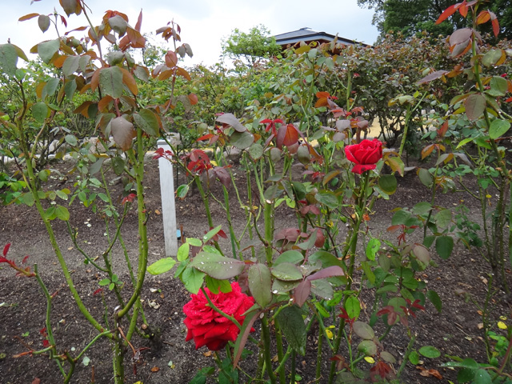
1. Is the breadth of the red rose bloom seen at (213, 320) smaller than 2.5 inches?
no
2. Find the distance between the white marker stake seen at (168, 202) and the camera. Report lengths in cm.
Somewhere near 182.1 centimetres.
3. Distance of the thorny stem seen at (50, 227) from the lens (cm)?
Estimated at 87.5 centimetres.
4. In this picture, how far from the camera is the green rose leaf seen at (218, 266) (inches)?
The depth is 21.3 inches.
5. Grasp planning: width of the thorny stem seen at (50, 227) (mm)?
Roughly 12 millimetres.
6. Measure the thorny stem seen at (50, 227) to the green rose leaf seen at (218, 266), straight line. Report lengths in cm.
roughly 50.8 centimetres
